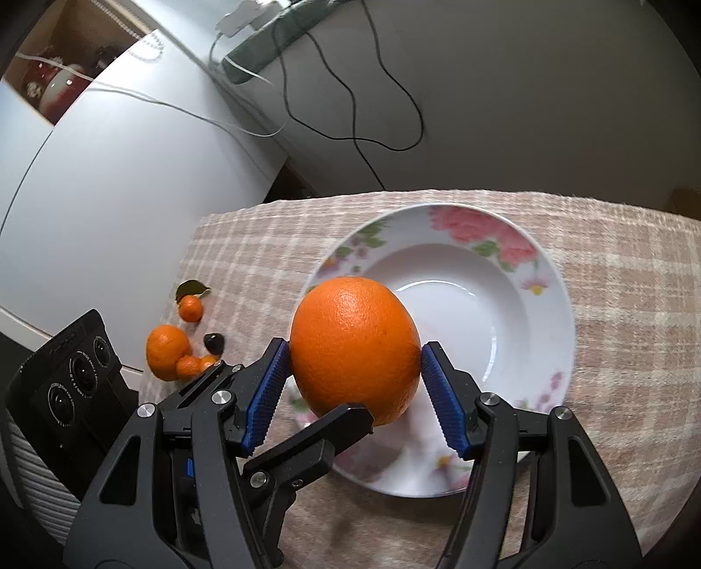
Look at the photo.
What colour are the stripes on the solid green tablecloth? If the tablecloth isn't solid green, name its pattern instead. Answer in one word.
Plaid
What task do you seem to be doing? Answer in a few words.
Moving fruit with a gripper
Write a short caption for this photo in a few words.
Gripper holding an orange over a plate
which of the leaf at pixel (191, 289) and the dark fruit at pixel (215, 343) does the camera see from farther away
The leaf, by depth.
